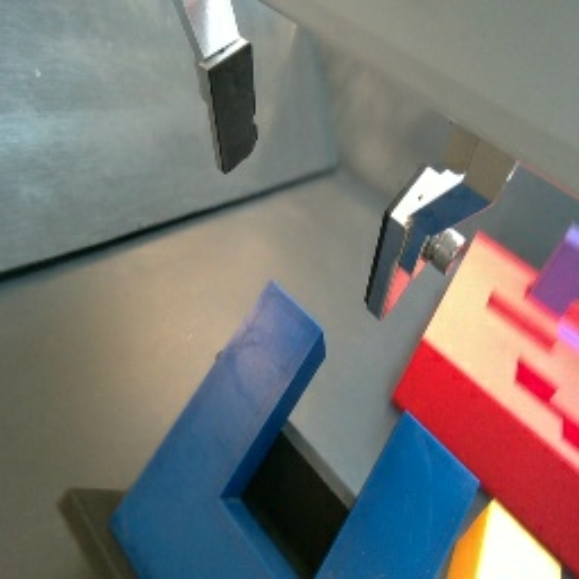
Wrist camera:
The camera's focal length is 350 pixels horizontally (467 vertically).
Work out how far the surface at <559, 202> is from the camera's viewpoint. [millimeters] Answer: Its depth is about 435 millimeters.
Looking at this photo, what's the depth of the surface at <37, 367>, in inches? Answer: The surface at <37, 367> sits about 8.0 inches away.
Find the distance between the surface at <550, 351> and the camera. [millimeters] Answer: The surface at <550, 351> sits about 313 millimeters away.
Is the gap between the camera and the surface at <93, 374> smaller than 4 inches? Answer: Nope.
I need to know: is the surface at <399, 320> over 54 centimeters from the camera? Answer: Nope.
